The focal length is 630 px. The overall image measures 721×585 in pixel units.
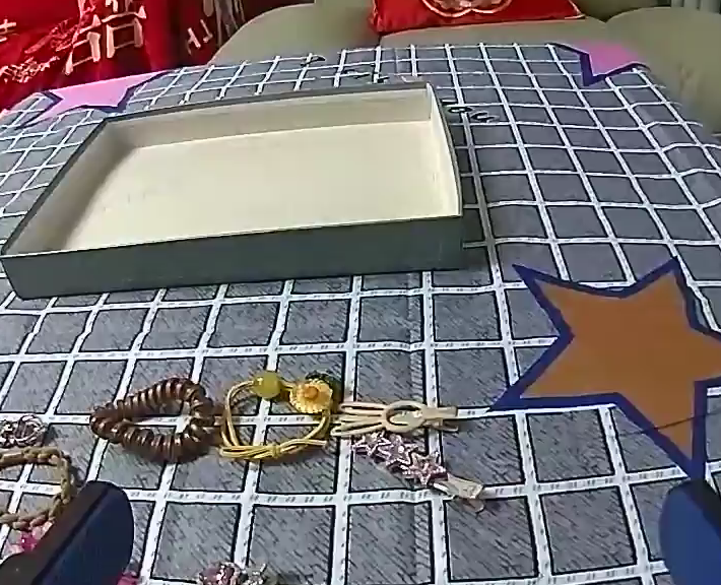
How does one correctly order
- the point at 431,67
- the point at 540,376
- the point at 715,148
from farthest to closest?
the point at 431,67, the point at 715,148, the point at 540,376

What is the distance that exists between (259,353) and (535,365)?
137mm

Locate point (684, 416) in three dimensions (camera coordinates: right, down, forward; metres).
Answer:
(0.148, 0.057, 0.255)

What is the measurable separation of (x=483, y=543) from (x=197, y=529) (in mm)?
115

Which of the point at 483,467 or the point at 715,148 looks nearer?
the point at 483,467

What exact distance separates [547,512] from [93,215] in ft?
1.224

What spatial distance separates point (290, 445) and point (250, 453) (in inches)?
0.72

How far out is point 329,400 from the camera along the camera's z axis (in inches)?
10.88

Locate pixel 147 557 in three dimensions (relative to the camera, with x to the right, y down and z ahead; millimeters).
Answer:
(-88, 106, 228)

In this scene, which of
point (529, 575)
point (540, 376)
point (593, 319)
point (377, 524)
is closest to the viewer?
point (529, 575)

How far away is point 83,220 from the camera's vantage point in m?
0.433

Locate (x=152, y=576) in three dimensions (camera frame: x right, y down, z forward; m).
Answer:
(-0.084, 0.112, 0.221)

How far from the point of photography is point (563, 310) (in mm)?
318

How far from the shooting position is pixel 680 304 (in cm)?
31.3

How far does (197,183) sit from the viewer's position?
1.487 feet

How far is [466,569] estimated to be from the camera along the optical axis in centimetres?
21.4

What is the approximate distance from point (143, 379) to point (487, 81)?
17.24 inches

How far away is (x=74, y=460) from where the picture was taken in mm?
268

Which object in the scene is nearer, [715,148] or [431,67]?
[715,148]

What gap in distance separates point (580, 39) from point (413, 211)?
775 mm

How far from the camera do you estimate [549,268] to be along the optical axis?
34.6cm

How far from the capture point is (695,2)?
1.140 meters

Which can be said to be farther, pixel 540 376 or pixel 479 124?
pixel 479 124
